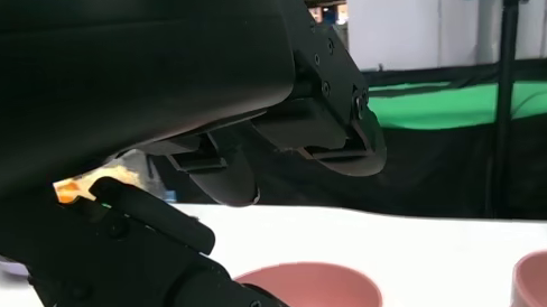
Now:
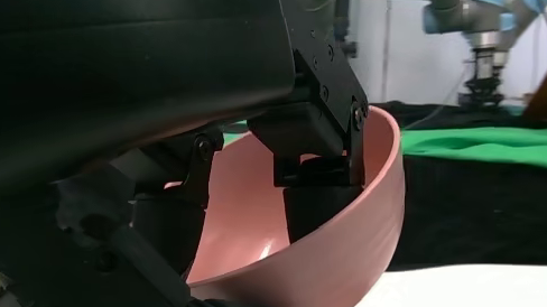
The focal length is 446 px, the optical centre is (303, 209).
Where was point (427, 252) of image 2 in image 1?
out of view
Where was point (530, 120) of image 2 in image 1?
out of view
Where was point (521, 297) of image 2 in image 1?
out of view
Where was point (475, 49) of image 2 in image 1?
out of view
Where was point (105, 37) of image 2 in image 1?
on the gripper
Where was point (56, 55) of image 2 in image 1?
on the gripper
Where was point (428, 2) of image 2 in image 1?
out of view
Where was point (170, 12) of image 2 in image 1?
on the gripper
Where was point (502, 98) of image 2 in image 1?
out of view
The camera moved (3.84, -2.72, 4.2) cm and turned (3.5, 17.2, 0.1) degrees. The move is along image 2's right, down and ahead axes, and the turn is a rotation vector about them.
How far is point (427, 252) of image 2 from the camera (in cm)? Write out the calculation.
Same point in image 1: out of view, so can't triangulate
Depth by eye ≈ 80.7 cm
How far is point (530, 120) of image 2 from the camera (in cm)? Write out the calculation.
Same point in image 1: out of view, so can't triangulate
Depth by eye ≈ 107.2 cm
